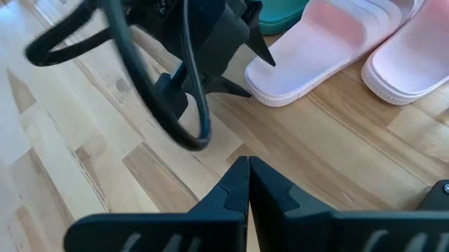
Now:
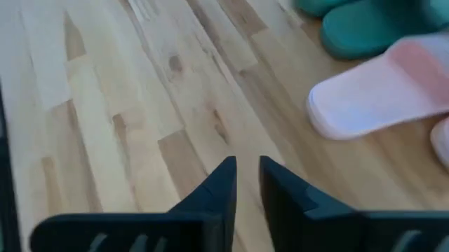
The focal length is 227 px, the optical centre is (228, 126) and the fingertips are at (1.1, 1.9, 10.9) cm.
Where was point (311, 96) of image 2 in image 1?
[247, 74]
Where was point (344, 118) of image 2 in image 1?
[281, 84]
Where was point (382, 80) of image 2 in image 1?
[306, 40]
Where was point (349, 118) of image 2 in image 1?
[285, 83]
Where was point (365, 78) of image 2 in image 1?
[292, 43]
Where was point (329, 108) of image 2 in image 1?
[265, 79]
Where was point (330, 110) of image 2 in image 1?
[267, 81]
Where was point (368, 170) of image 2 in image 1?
[317, 123]
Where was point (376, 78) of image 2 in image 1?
[301, 40]
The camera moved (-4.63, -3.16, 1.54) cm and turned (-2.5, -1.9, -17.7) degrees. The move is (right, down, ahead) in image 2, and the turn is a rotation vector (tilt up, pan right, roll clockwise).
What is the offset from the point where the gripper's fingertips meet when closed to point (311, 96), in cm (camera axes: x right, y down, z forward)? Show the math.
In image 1: (247, 74)
Lens distortion: small
Corrected for the turn = (247, 74) rotated by (2.5, 1.9, 17.7) degrees = (271, 73)
Parallax in x = 271 − 311 = -40 px
Pixels from centre = 271 − 228 = 43 px
Depth = (focal length × move right − pixels from centre × move ahead) ÷ parallax = (227 × (-4.63) − 43 × 1.54) ÷ (-40) = (-1051.01 − 66.22) ÷ (-40) = -1117.23 ÷ (-40) = 27.9 cm
Right of the camera = (x − centre x) × depth ÷ focal length = (311 − 228) × 27.9 ÷ 227 = 10.2 cm
Down from the camera = (y − centre y) × depth ÷ focal length = (96 − 126) × 27.9 ÷ 227 = -3.7 cm
From the fingertips = (right, down, depth) − fingertips = (10.2, -3.7, 27.9) − (1.1, 1.9, 10.9) = (9.1, -5.6, 17.0) cm
Between the fingers? no
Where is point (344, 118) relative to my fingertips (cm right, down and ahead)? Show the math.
In image 1: (281, 84)
Lens distortion: small
Corrected for the turn = (281, 84) rotated by (2.5, 1.9, 17.7) degrees = (301, 93)
Parallax in x = 301 − 344 = -43 px
Pixels from centre = 301 − 228 = 73 px
Depth = (focal length × move right − pixels from centre × move ahead) ÷ parallax = (227 × (-4.63) − 73 × 1.54) ÷ (-43) = (-1051.01 − 112.42) ÷ (-43) = -1163.43 ÷ (-43) = 27.1 cm
Right of the camera ≈ 14.0 cm
Down from the camera ≈ -1.1 cm
From the fingertips = (right, down, depth) − fingertips = (14.0, -1.1, 27.1) − (1.1, 1.9, 10.9) = (12.9, -3.0, 16.2) cm
Between the fingers? no
